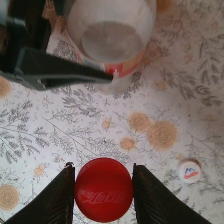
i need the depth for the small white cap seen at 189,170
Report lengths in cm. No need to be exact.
The camera is 26 cm from the small white cap seen at 189,170.
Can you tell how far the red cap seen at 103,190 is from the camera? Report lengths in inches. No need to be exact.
Depth: 3 in.
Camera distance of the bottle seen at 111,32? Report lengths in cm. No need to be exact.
Roughly 13 cm.
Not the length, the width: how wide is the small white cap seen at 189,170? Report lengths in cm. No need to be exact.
I'd put it at 3 cm.
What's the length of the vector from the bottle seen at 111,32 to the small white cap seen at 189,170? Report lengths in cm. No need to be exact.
It comes to 23 cm.
